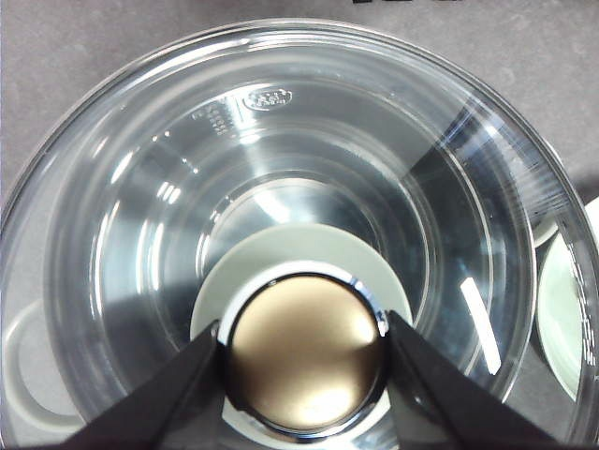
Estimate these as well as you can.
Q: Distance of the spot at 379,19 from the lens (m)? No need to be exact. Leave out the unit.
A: 0.36
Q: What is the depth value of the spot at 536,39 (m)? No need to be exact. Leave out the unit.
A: 0.37
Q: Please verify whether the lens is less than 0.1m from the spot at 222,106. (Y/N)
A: N
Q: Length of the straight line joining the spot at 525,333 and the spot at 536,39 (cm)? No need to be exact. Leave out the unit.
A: 28
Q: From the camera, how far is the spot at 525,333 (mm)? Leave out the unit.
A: 212
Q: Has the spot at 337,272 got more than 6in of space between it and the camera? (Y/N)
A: N
